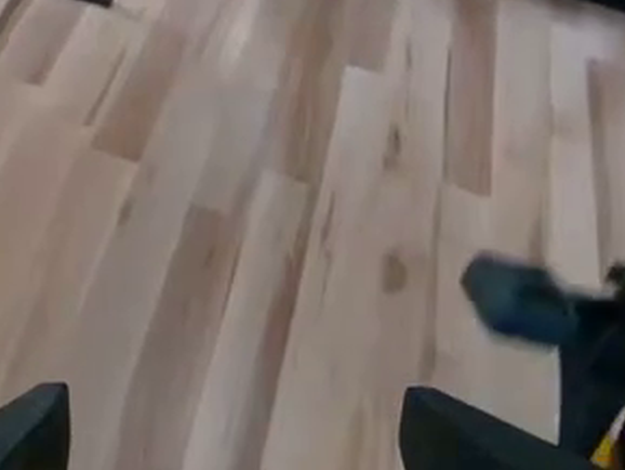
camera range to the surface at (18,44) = 532 mm
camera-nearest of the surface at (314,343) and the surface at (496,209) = The surface at (314,343)
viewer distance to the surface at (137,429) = 386 mm
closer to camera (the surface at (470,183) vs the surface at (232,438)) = The surface at (232,438)
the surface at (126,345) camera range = 415 mm
